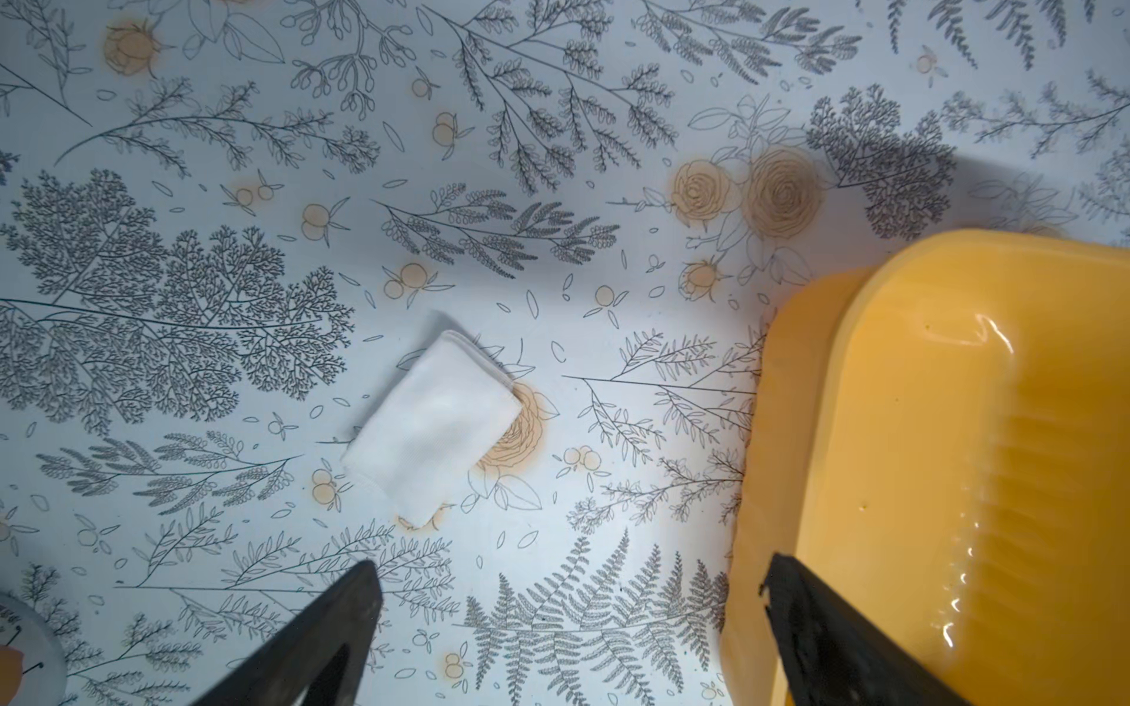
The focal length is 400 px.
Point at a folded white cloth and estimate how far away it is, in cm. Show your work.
Position in the image: (434, 425)
Endpoints: (383, 494), (491, 359)
Size in the image = √((491 − 383)² + (494 − 359)²) = 173 px
Real size ≈ 7.6 cm
Distance = focal length × real size / size in the image = 400 × 7.6 / 173 = 17.6 cm
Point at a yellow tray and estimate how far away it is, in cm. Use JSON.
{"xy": [979, 428], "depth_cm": 21.3}
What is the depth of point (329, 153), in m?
0.176
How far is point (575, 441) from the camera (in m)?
0.200
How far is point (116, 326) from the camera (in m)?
0.176
